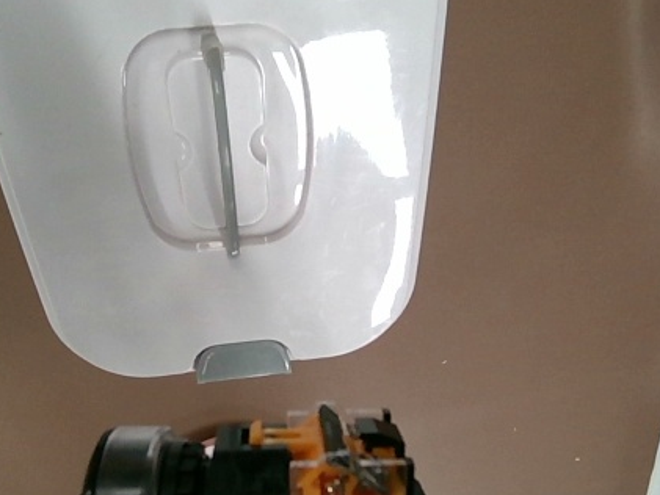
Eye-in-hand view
depth from camera for the spot at pixel column 298, row 212
Round it. Use a full sentence. The spot at pixel column 298, row 212 has a depth from the camera of 36 cm.
depth from camera for the spot at pixel column 351, row 44
Round it. Use a full sentence. The image puts the spot at pixel column 351, row 44 at a depth of 31 cm.
The spot at pixel column 118, row 256 is further than the spot at pixel column 182, row 470 by how much? Round it. Use a full sentence. The spot at pixel column 118, row 256 is farther from the camera than the spot at pixel column 182, row 470 by 23 cm.
For this photo, is the spot at pixel column 314, row 494 or the spot at pixel column 173, row 63 closer to the camera? Use a full sentence. Between the spot at pixel column 173, row 63 and the spot at pixel column 314, row 494, the nearer to the camera turns out to be the spot at pixel column 314, row 494.
Please report the distance between the lens and the spot at pixel column 204, row 149. Round it. Use a full sentence. The distance between the camera and the spot at pixel column 204, row 149 comes out to 33 cm.
